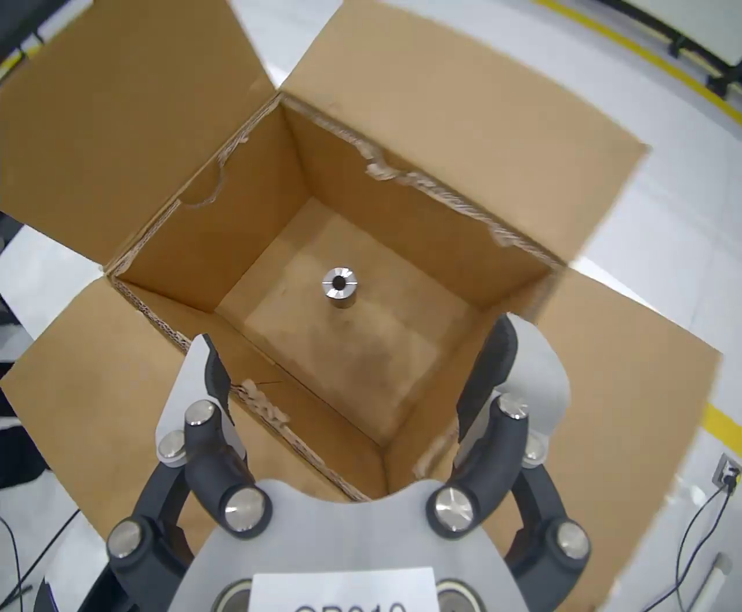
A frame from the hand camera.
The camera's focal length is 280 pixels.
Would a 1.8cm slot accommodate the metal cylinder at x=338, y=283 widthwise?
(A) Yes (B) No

(B) No

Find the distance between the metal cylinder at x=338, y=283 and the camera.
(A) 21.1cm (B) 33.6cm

(B) 33.6cm

